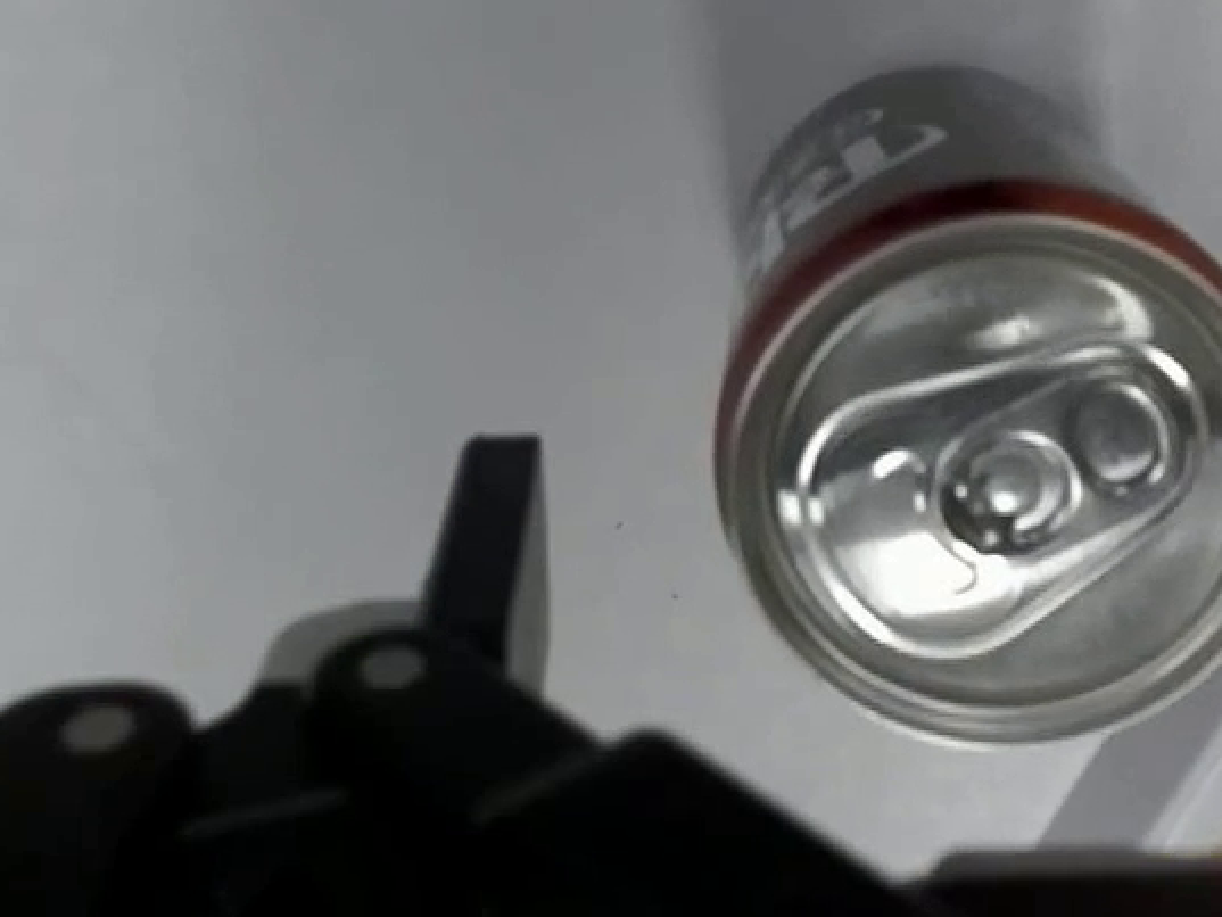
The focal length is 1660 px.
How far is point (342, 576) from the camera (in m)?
0.280
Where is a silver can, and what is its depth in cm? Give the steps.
Position in the image: (1002, 408)
Endpoints: (778, 625), (1171, 226)
Apparent size = √((1171 − 778)² + (625 − 226)²) = 560 px
Physical size ≈ 5.4 cm
Depth = focal length × physical size / apparent size = 1660 × 5.4 / 560 = 16.0 cm
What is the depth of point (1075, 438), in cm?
15.5
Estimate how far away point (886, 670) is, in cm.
16.3
